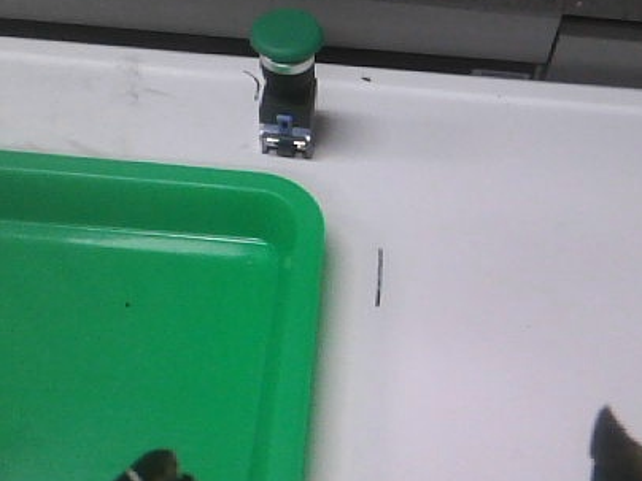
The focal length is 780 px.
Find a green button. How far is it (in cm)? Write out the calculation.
Location: (286, 35)
Edges: (251, 37), (321, 37)
Span in pixels = 321 − 251 = 70 px
Real span ≈ 3.6 cm
Depth = focal length × real span / span in pixels = 780 × 3.6 / 70 = 40.1 cm
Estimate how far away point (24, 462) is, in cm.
33.8
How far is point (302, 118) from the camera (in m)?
0.43
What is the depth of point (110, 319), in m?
0.38
